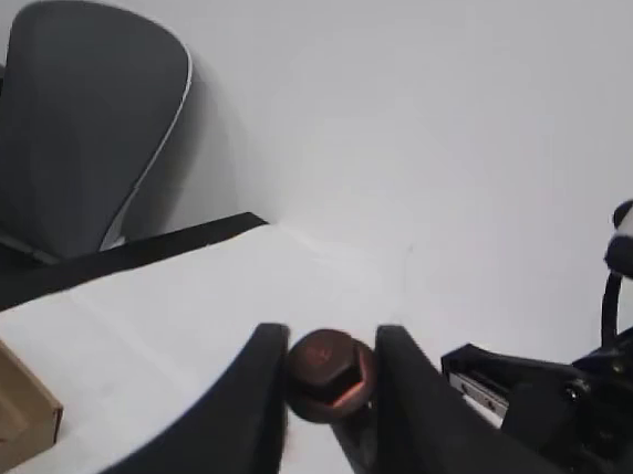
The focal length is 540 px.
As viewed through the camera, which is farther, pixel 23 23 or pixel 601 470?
pixel 23 23

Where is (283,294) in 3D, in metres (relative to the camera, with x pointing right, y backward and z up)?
(-0.045, -0.764, -0.080)

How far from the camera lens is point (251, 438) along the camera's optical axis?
75mm

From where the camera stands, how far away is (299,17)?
0.82 metres

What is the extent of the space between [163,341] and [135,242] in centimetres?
22.2

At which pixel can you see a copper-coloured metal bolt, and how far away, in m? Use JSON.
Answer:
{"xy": [324, 371], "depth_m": 0.106}

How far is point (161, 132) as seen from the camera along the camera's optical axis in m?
0.94

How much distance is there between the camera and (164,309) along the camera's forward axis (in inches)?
26.29

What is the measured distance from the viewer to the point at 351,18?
0.77 meters

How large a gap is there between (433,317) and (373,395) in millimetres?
719

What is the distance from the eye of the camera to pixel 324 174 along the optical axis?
0.87 m

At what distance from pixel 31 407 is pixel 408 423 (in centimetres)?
48.5

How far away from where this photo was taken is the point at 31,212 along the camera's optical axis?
3.767 feet

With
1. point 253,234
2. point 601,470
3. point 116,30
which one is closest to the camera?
point 601,470

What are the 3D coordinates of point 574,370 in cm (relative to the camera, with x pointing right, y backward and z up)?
(10.0, -21.3, -5.2)

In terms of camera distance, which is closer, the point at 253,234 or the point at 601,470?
the point at 601,470

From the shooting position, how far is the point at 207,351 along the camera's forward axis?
2.037 ft

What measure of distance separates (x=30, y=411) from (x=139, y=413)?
0.299 ft
